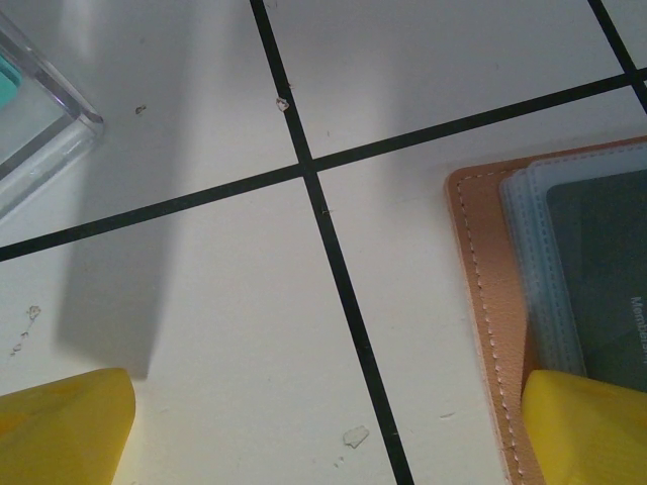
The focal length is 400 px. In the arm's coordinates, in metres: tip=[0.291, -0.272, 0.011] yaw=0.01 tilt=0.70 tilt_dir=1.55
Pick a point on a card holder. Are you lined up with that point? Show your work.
Card holder: at (485, 303)
Spot straight below the gripper: (326, 387)
Error right in the picture ≈ 0.040 m
Error up in the picture ≈ 0.021 m
Picture right, in the arm's axes = (cos(yaw), sin(yaw)) = (cos(0.01), sin(0.01)) = (1.000, 0.010)
Picture up, in the arm's axes = (-sin(yaw), cos(yaw)) = (-0.010, 1.000)
Move = error right × picture right + error up × picture up = 0.040 × (1.000, 0.010) + 0.021 × (-0.010, 1.000) = (0.040, 0.021) m
Target = tip + move = (0.291, -0.272) + (0.040, 0.021) = (0.331, -0.251) m
Distance to move = √(0.040² + 0.021²) = 0.045 m
Lined up (within 0.02 m)? 0.045 ≥ 0.02, so no
